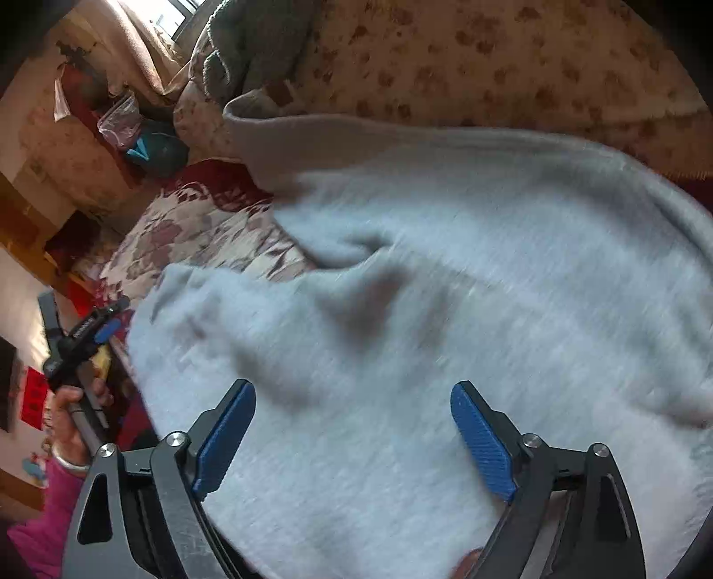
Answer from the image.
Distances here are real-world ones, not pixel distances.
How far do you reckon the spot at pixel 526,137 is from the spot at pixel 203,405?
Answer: 379 millimeters
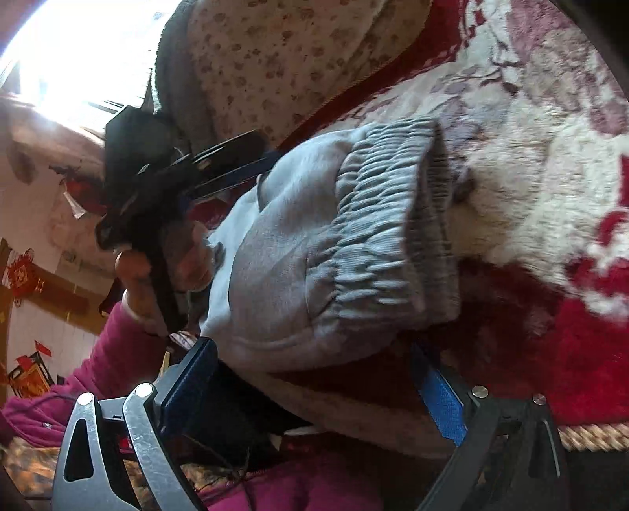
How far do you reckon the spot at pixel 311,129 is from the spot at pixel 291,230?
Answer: 413 millimeters
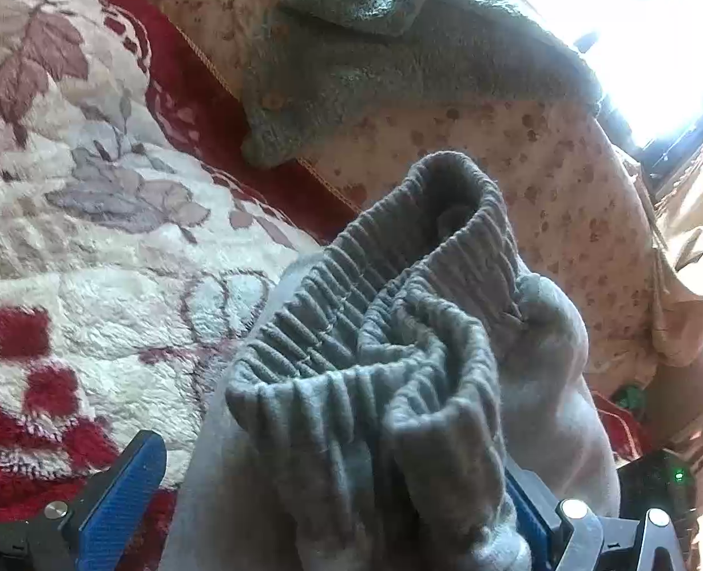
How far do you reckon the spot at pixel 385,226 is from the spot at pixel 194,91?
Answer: 383 millimeters
